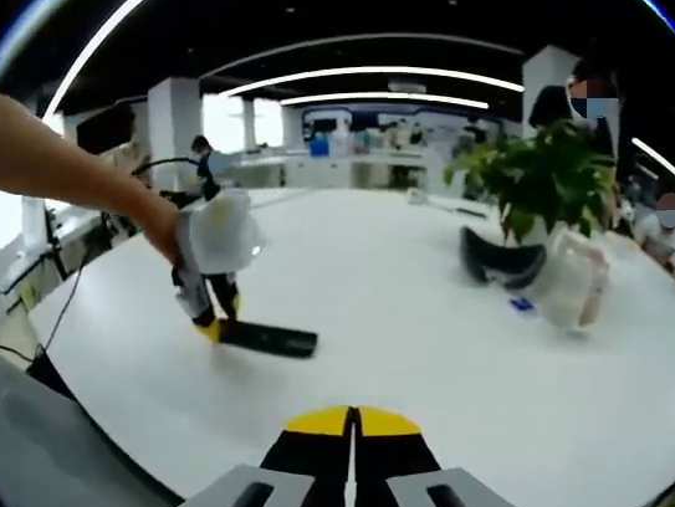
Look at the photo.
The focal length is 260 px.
Report the depth value at the spot at <516, 341>. Answer in m. Leave out the unit.
0.29
Please identify which of the spot at <282, 100> and the spot at <316, 146> is nearest the camera.
spot at <316, 146>
Quick one: depth of the spot at <413, 255> in m? Leave out the unit.
0.53
Estimate how far from the lens the spot at <344, 96> is. Answer in m. Leave out the unit.
4.53
Distance of the spot at <298, 179> from the lens in m? Leave out the unit.
2.78
How far is the spot at <190, 296> from me, looking through this camera in m? Leave out the unit.
0.25
How far apart are the spot at <282, 100> and the spot at <413, 255> in real space, point to point in m? Leave out the unit.
5.48
